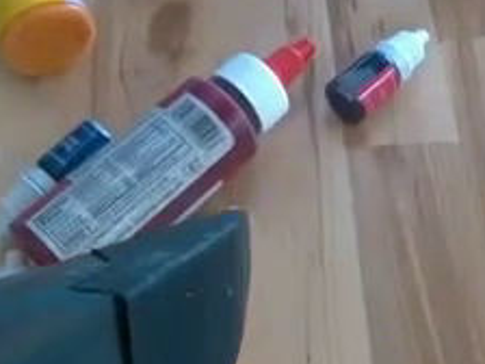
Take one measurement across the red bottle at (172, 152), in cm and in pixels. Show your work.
Physical span ≈ 3.3 cm
Opposite edges: (144, 117), (209, 198)
Span in the image = √((209 - 144)² + (198 - 117)²) = 104 px
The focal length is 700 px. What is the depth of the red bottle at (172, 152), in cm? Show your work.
Depth = focal length × physical span / span in the image = 700 × 3.3 / 104 = 22.2 cm
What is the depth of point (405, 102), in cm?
27.7
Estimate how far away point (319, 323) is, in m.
0.227
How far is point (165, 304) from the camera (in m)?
0.072
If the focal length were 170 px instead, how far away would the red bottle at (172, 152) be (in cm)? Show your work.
Depth = focal length × physical span / span in the image = 170 × 3.3 / 104 = 5.4 cm
